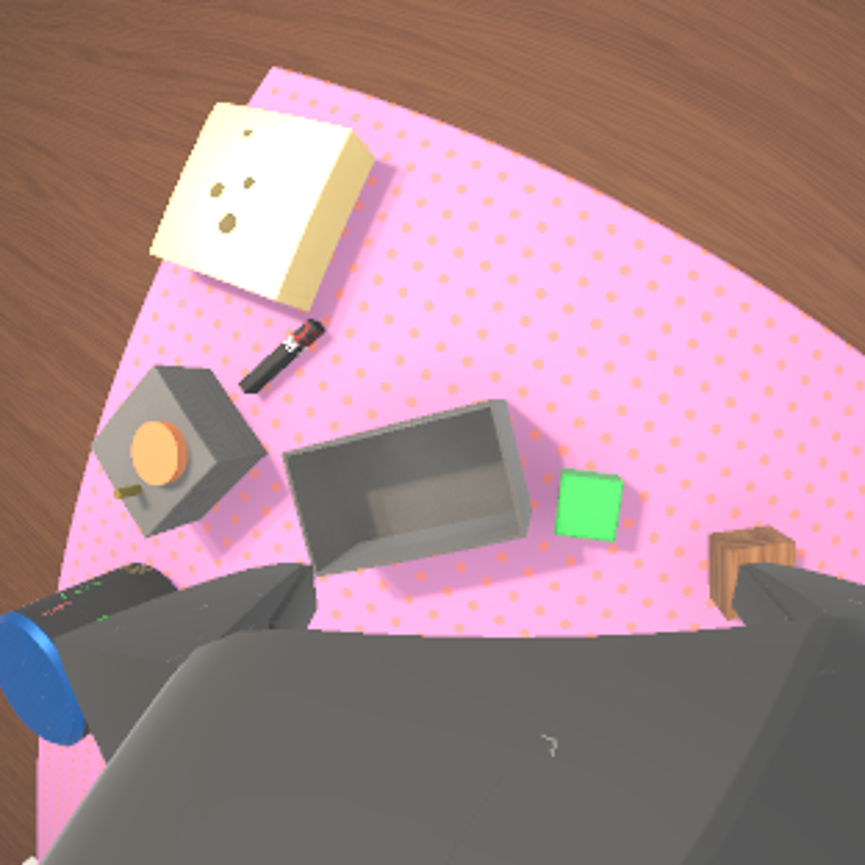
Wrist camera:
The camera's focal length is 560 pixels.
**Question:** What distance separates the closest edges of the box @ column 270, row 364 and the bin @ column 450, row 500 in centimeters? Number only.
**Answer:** 4.7

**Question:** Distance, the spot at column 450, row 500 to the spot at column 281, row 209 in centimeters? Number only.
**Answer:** 16.1

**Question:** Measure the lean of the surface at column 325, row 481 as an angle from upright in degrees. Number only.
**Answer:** 0

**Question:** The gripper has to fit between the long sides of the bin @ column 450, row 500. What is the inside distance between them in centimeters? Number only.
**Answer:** 5.1

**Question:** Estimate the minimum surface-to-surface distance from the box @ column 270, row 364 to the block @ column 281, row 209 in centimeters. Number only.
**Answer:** 0.8

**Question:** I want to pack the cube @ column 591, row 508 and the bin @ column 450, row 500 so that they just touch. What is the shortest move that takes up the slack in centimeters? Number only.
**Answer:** 1.1

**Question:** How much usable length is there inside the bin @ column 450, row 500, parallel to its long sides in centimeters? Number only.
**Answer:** 8.7

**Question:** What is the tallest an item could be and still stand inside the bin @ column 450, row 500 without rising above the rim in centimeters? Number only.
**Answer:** 5.4

